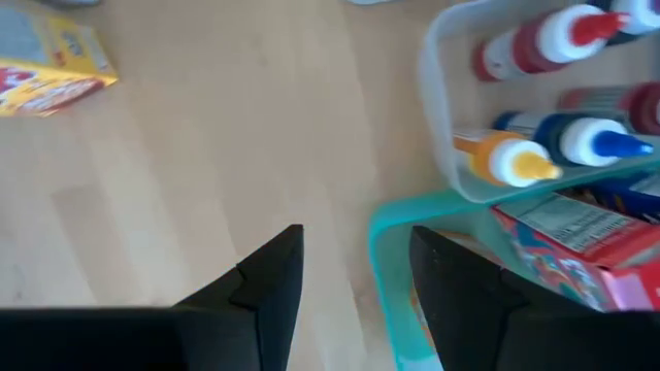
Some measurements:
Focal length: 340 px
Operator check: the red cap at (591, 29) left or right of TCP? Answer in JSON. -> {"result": "right"}
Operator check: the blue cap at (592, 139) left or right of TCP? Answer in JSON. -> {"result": "right"}
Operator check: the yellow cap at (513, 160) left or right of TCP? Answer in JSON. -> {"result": "right"}
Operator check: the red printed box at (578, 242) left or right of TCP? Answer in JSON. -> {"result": "right"}
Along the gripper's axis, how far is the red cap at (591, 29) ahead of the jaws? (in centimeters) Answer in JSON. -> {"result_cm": 9.2}
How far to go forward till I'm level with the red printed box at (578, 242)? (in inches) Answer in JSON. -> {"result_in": 3.0}
